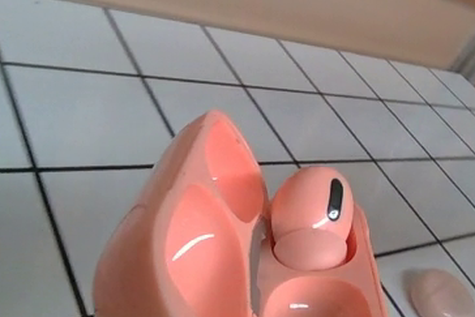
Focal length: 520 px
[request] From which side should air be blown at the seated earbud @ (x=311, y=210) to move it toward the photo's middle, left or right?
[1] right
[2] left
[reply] [1]
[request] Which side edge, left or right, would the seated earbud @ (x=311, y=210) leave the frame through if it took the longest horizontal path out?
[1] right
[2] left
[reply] [2]
